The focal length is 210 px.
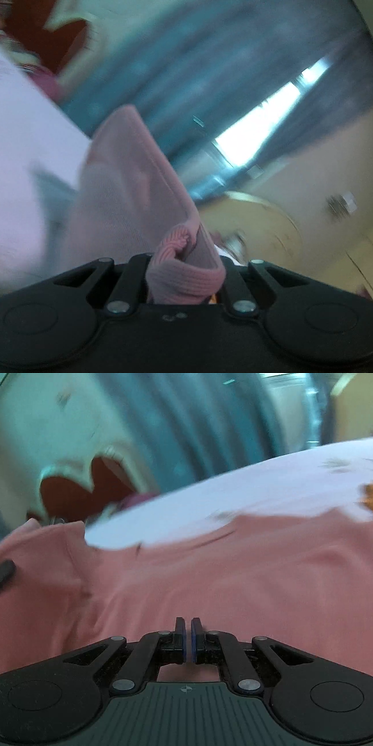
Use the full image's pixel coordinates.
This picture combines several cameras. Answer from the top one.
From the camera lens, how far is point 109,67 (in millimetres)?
1033

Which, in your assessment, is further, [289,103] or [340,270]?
[340,270]

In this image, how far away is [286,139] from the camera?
4.552ft

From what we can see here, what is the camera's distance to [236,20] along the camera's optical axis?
98.5 cm

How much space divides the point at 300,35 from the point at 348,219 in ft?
6.613

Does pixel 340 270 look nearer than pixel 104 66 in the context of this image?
No

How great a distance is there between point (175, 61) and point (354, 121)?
164.6 cm

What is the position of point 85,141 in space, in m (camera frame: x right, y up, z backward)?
(-0.221, 0.100, -0.428)

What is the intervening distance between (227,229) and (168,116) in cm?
99.8

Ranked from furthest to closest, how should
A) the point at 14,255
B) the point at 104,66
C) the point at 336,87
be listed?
the point at 336,87 > the point at 104,66 > the point at 14,255

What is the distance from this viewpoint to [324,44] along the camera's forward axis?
3.508 ft

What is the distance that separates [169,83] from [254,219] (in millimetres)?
1210

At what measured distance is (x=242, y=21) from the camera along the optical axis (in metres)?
0.992

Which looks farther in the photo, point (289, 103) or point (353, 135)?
point (353, 135)

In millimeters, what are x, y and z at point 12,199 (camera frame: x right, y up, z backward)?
(-201, -13, -187)

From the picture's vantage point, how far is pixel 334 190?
1.754 m

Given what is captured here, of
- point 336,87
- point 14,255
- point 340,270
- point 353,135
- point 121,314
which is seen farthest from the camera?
point 340,270

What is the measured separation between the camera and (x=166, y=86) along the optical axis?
1.140 metres

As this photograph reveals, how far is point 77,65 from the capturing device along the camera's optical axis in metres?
1.023

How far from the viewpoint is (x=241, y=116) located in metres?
1.240

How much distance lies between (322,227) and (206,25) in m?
2.138

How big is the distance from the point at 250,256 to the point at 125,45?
1.930m

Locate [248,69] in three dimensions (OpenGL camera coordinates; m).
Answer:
(0.379, 0.719, -1.135)
